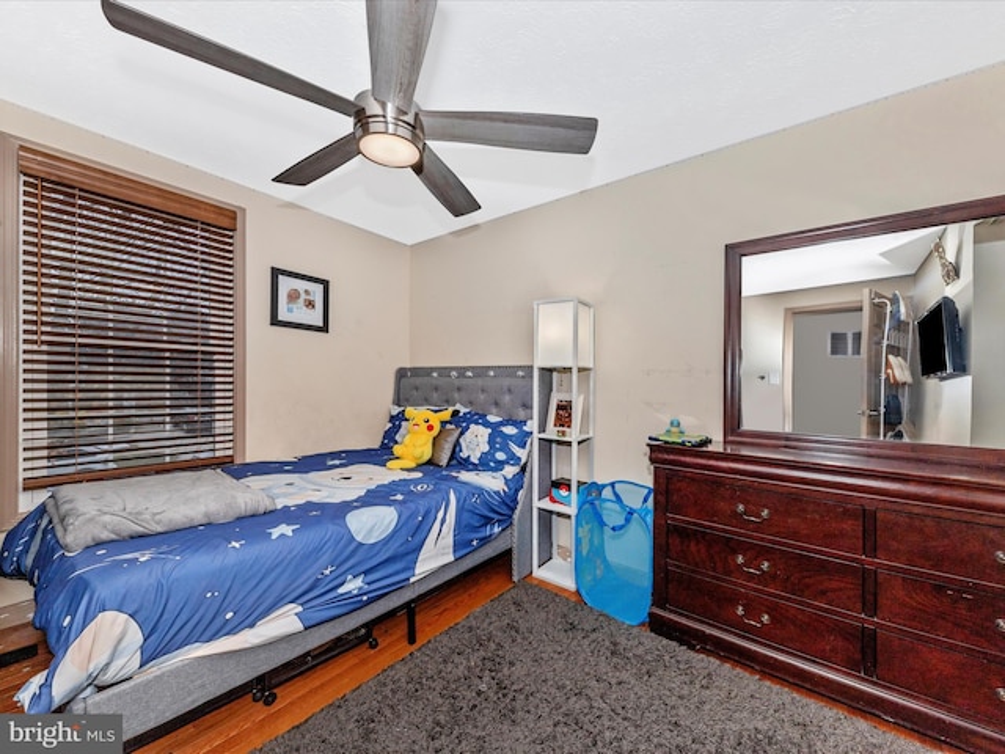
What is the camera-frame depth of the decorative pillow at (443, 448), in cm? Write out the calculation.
Edge pixels: (451, 424), (437, 466)
Physical size parallel to the image plane ≈ 28.8 cm
Size in pixels = sqrt((451 - 437)^2 + (466 - 424)^2) = 44 px
Focal length ≈ 430 px
Distance = focal length * physical size / size in pixels = 430 * 28.8 / 44 = 281.5 cm
